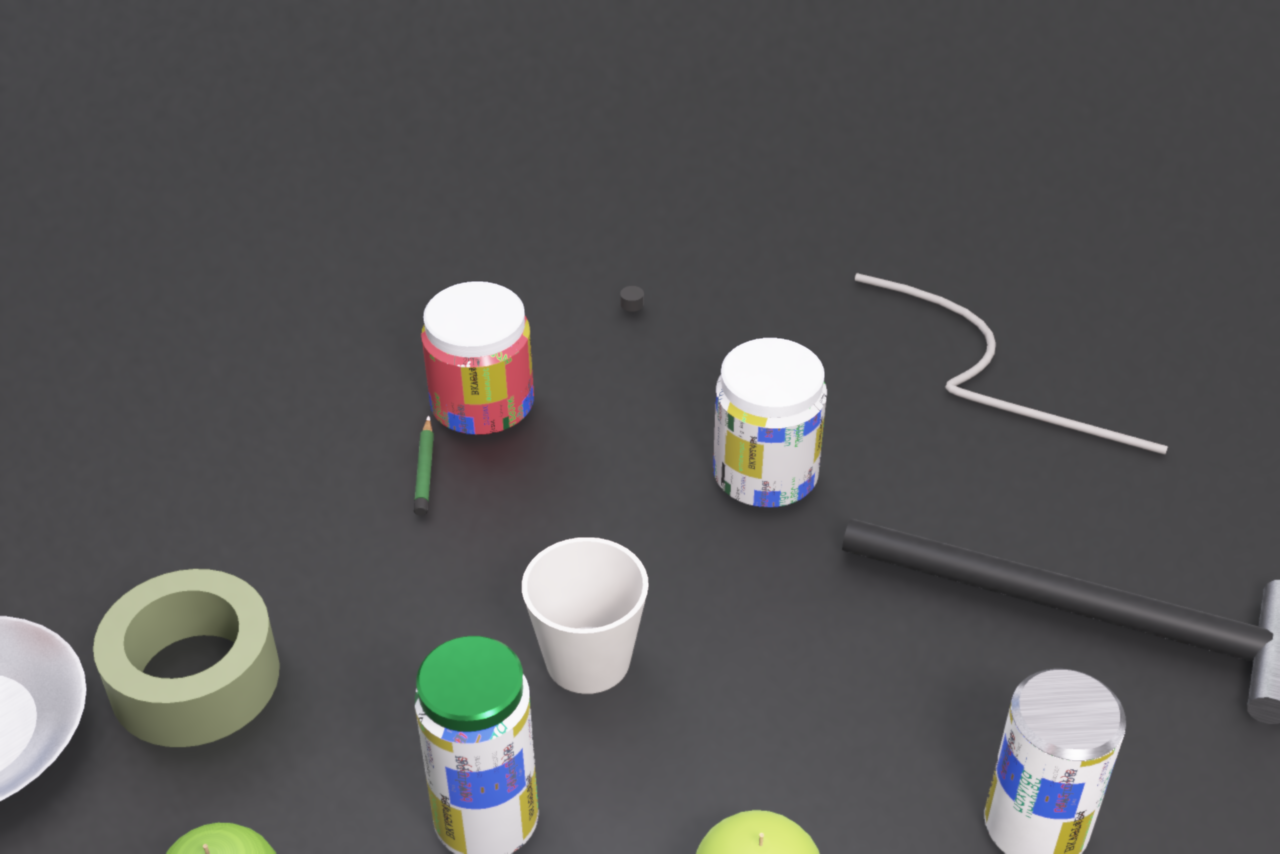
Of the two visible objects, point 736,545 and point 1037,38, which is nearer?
point 736,545

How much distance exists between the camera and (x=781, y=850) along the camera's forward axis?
0.96 metres

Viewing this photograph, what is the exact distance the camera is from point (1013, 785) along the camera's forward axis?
99.0 cm

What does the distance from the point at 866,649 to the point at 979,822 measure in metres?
0.15

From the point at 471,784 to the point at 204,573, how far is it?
28.8cm

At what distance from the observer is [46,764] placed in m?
1.06

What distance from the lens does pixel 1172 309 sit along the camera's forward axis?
142.5 centimetres

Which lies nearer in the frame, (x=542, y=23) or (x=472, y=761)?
(x=472, y=761)

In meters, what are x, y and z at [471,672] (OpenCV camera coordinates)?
(-0.097, 0.142, 0.955)

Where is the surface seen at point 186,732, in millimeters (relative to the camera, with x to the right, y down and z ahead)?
(-298, 201, 1087)

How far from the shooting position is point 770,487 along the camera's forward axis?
1233 mm

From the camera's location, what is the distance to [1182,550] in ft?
4.01

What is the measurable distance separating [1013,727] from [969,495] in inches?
12.63

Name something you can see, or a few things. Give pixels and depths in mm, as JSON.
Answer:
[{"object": "cap", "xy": [632, 298], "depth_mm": 1418}, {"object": "jar", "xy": [477, 358], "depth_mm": 1258}]

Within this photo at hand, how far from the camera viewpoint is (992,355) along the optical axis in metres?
1.37

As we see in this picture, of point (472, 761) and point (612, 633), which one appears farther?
point (612, 633)

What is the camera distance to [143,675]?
108.0 cm

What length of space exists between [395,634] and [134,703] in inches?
7.27
